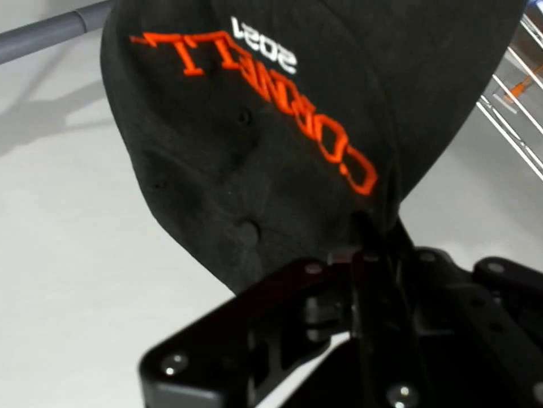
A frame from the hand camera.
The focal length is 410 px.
The camera sees the black cap at pixel column 210, row 169 at a depth of 0.20 metres.
The camera sees the surface at column 497, row 333 at a depth of 0.08 metres.
Of the surface at column 378, row 124 and the surface at column 29, row 79, the one in front from the camera's view is the surface at column 378, row 124.
The distance separating the black cap at pixel column 210, row 169 and the surface at column 279, row 156 is roughly 0.04 metres.
Measured from the camera, the surface at column 418, row 55 is 0.14 metres away.
The vector from the surface at column 328, row 330 to the surface at column 351, row 191 has a length of 0.06 metres.
